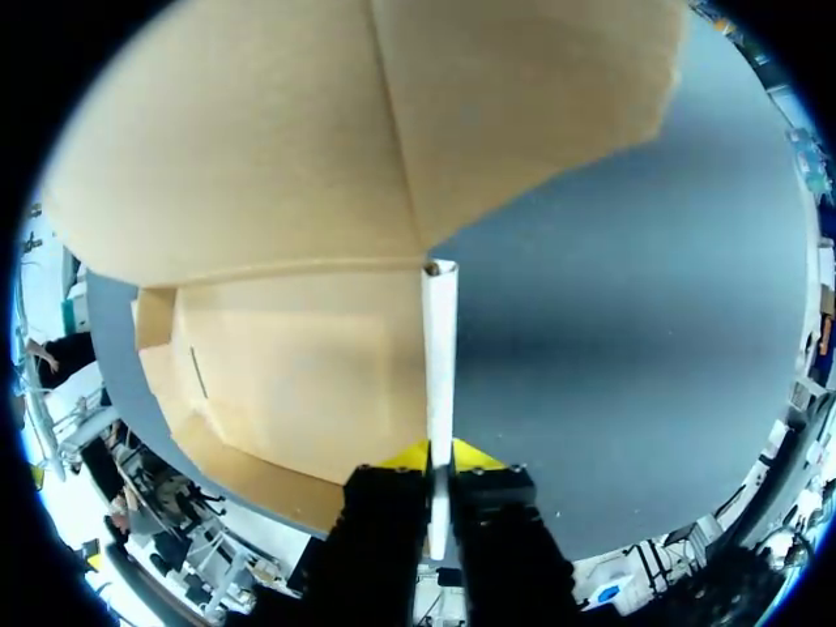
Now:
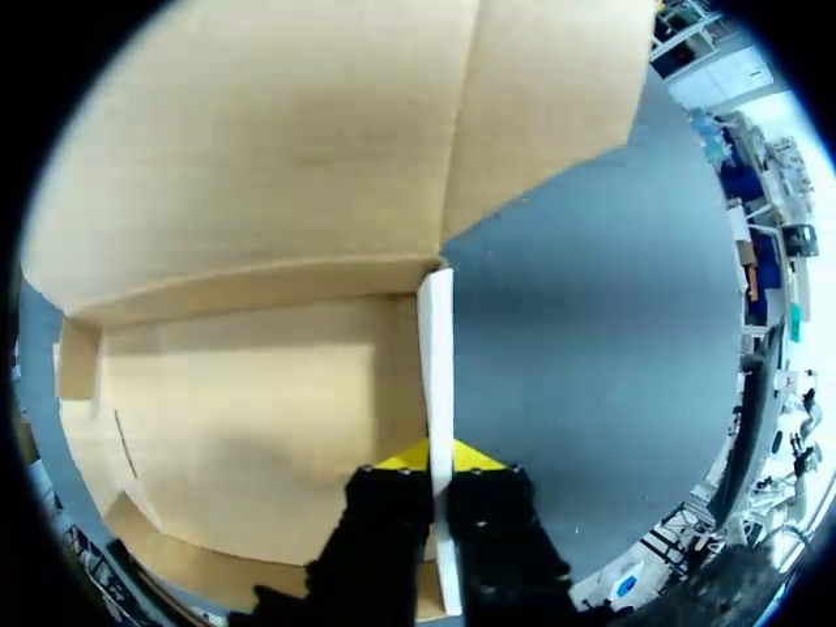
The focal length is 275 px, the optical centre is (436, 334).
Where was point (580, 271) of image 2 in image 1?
[620, 276]
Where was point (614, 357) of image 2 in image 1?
[636, 365]
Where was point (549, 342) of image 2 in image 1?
[572, 336]
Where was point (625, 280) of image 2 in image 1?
[667, 294]
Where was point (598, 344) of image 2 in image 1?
[623, 349]
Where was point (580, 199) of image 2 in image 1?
[638, 204]
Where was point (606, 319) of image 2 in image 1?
[637, 328]
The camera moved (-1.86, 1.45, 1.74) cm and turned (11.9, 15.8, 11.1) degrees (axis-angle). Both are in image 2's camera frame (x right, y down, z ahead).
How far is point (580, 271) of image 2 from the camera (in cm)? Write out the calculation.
Same point in image 1: (620, 276)
Lens distortion: too large to triangulate
Depth: about 11.9 cm
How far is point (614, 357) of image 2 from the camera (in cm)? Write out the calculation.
Same point in image 1: (636, 365)
Lens distortion: too large to triangulate
Depth: about 12.7 cm
